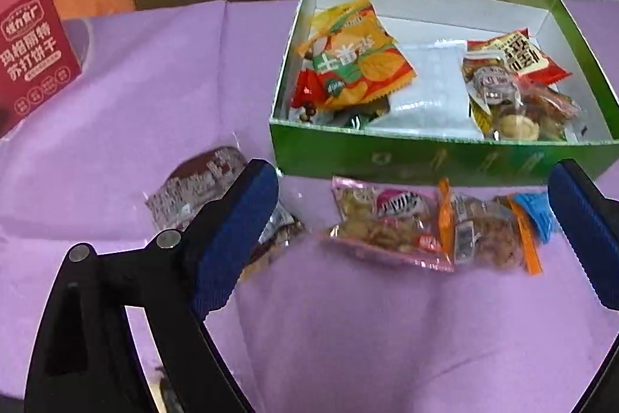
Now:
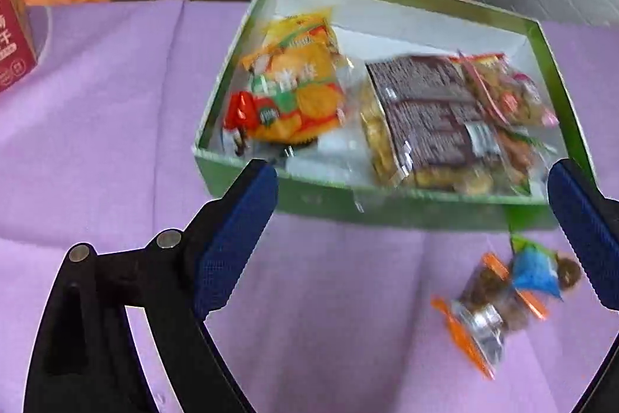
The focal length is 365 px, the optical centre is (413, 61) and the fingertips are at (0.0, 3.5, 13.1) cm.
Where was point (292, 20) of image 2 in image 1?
[336, 9]
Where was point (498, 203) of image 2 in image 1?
[547, 151]
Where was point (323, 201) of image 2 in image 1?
[391, 159]
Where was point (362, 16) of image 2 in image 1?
[397, 3]
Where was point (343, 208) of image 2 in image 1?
[409, 163]
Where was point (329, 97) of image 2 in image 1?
[392, 60]
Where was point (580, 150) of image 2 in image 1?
[613, 107]
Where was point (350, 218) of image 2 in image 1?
[414, 172]
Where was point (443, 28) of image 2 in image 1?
[472, 8]
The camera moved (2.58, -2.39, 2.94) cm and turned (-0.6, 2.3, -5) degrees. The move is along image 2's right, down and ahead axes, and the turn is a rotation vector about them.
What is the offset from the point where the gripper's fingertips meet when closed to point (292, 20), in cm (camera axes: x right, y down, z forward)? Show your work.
In image 1: (336, 9)
Lens distortion: too large to triangulate
Depth by eye: about 30.4 cm
Right of the camera: about -10.5 cm
Down from the camera: about -3.6 cm
From the fingertips = (right, down, depth) - fingertips = (-10.5, -3.6, 30.4) - (0.0, 3.5, 13.1) = (-10.5, -7.1, 17.3) cm
Between the fingers? no
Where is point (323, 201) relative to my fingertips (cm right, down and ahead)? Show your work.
In image 1: (391, 159)
Lens distortion: too large to triangulate
Depth by eye: about 20.4 cm
Right of the camera: about -5.4 cm
Down from the camera: about 8.4 cm
From the fingertips = (right, down, depth) - fingertips = (-5.4, 8.4, 20.4) - (0.0, 3.5, 13.1) = (-5.4, 4.9, 7.3) cm
Between the fingers? no
